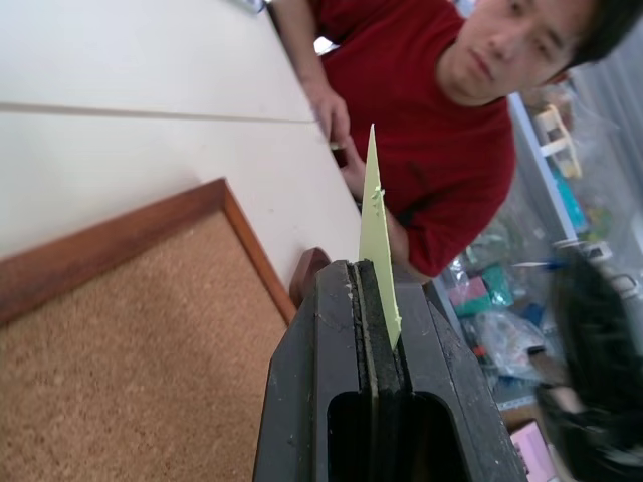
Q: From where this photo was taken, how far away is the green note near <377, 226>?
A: 9.9 cm
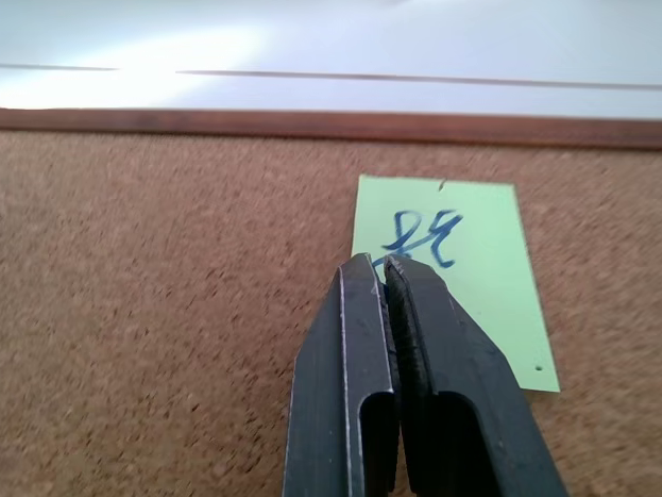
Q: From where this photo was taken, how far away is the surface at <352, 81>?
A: 22.0 cm
